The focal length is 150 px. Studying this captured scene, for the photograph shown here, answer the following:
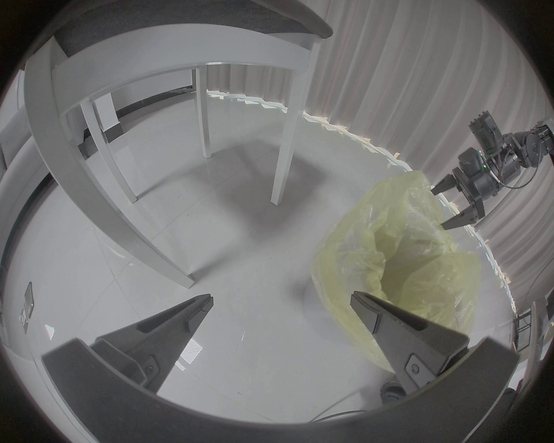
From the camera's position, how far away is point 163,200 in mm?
410

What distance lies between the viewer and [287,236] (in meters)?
0.413

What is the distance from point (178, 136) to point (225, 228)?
0.681 metres

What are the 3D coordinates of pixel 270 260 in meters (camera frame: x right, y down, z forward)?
(-0.019, 0.095, 0.366)

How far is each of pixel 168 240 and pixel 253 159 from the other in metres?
0.443

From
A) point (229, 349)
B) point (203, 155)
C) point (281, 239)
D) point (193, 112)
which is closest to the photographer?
point (229, 349)

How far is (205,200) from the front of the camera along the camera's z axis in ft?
1.437

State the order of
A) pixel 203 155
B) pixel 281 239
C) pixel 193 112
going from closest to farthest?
pixel 281 239 → pixel 203 155 → pixel 193 112

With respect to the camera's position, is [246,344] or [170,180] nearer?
[246,344]

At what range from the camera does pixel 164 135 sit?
25.30 inches

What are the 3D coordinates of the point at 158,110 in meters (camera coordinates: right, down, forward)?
(-1.109, -1.033, 0.932)

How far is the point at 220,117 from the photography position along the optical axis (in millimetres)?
849

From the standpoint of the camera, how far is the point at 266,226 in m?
0.422

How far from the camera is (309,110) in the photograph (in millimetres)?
1042

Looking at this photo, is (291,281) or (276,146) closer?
(291,281)

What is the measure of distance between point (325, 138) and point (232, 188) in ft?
2.443

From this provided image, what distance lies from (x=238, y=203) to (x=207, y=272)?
8.82 inches

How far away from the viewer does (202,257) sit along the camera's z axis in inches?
13.30

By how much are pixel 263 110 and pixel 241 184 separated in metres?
0.949

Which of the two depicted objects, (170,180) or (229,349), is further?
(170,180)

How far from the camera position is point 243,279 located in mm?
328

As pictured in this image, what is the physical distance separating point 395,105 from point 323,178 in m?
0.834

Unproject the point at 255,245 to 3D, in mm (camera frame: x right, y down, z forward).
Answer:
(-60, 61, 382)
